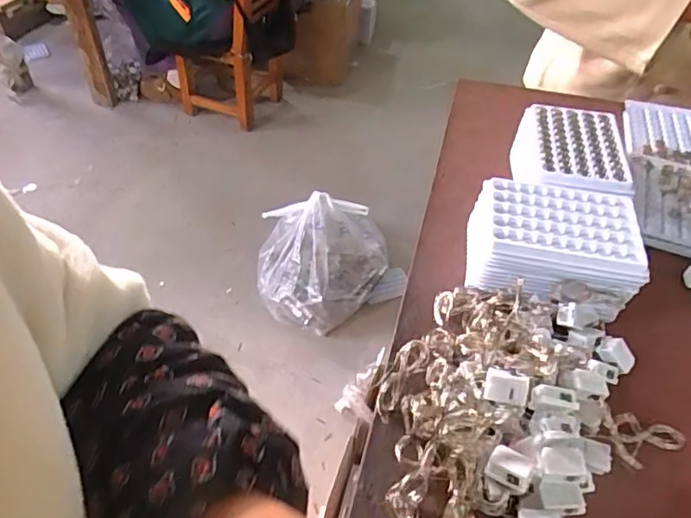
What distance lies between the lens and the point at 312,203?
1346 mm

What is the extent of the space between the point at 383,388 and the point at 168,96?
5.878ft

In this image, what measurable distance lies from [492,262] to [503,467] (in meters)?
0.17

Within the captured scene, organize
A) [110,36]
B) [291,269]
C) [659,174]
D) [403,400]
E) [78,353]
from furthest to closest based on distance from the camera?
[110,36]
[291,269]
[659,174]
[403,400]
[78,353]

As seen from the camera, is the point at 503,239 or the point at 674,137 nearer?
the point at 503,239

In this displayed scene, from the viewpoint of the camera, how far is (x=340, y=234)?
134.6cm

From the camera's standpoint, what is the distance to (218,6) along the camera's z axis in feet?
5.32

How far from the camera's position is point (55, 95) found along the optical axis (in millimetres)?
2125

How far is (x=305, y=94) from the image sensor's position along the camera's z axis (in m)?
2.10

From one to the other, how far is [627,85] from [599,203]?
438 millimetres

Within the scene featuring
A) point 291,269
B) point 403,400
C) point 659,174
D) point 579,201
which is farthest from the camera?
point 291,269

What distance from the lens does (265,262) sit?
4.604 feet

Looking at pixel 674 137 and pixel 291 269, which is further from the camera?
pixel 291 269

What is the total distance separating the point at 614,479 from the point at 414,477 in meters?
0.14

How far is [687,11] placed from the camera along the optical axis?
715mm

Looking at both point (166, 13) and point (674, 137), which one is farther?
point (166, 13)

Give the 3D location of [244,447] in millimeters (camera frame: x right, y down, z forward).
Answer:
(-44, 81, 238)

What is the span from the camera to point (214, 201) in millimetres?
1663

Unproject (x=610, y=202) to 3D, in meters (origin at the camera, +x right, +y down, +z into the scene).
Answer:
(0.238, -0.051, 0.509)

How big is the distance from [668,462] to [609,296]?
12.9 cm

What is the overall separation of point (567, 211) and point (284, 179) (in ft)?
4.16

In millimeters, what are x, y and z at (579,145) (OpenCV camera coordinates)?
(247, -120, 596)

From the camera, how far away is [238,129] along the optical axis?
1.89 metres
